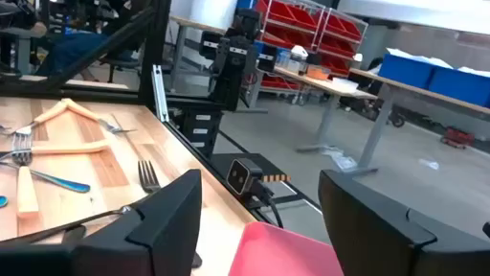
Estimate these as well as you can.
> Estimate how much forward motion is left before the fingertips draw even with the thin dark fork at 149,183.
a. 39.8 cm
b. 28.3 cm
b.
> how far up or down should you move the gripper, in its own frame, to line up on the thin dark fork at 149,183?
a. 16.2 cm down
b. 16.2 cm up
a.
